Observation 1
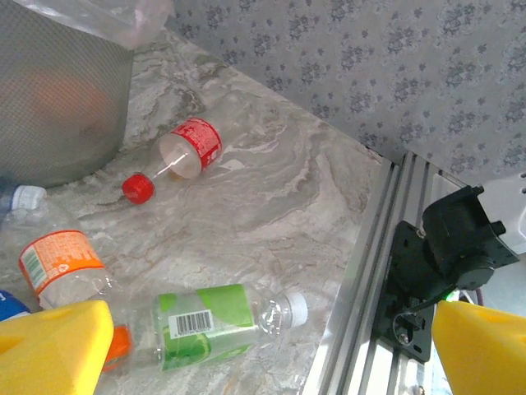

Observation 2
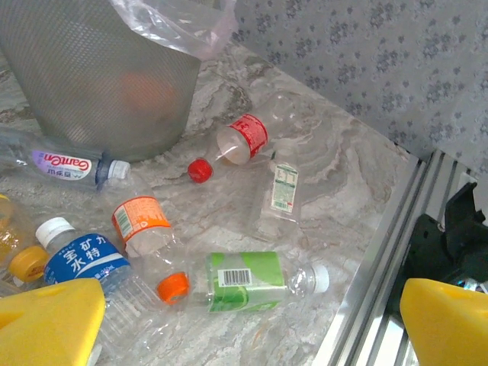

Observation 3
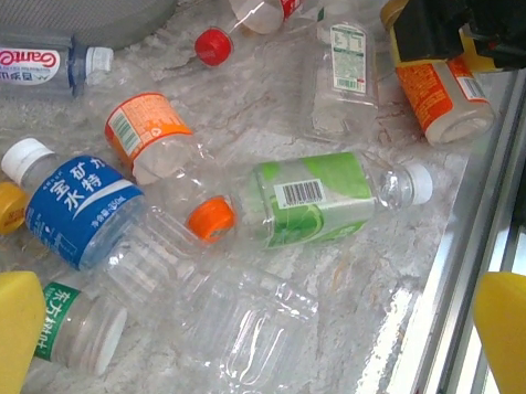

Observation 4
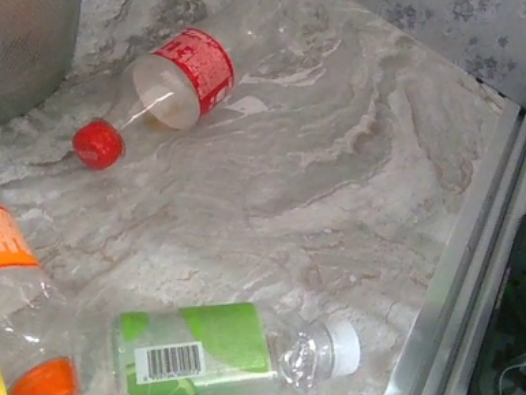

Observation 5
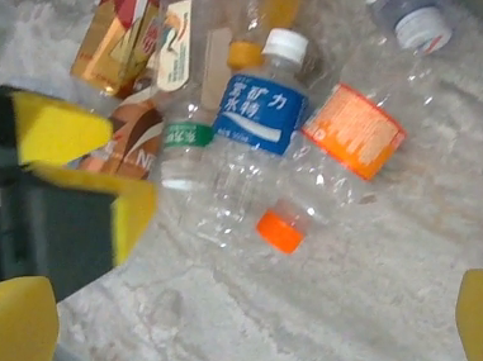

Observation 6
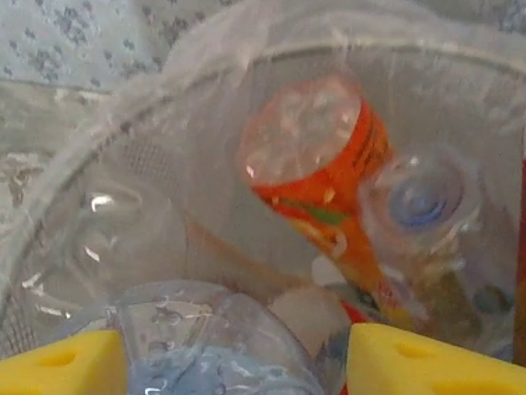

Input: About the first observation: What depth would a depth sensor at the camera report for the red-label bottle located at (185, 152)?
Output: Depth: 14.7 inches.
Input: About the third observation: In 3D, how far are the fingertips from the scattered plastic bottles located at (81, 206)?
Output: Roughly 7.6 inches.
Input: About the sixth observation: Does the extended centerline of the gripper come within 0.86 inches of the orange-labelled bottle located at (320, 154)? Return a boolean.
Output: False
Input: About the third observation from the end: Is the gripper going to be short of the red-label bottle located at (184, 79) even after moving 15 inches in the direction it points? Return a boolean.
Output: False
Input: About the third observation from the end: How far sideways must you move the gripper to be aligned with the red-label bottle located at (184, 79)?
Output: 2.3 inches left to line up with the red-label bottle located at (184, 79).
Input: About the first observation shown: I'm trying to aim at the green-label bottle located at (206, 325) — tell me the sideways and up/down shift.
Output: Just 2.0 inches left and 5.1 inches down.
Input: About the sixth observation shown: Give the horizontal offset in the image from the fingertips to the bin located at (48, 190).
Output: 2.8 inches left, more or less.
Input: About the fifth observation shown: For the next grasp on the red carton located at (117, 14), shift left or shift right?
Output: Left for the red carton located at (117, 14).
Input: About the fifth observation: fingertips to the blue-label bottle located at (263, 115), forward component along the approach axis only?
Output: Close to 9.1 inches.
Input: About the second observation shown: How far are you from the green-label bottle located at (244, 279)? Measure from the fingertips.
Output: 8.4 inches from the fingertips.
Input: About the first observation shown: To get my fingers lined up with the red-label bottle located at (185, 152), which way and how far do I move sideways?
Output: 3.9 inches left, roughly.
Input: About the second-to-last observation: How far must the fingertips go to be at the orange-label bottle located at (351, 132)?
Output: Close to 8.6 inches.
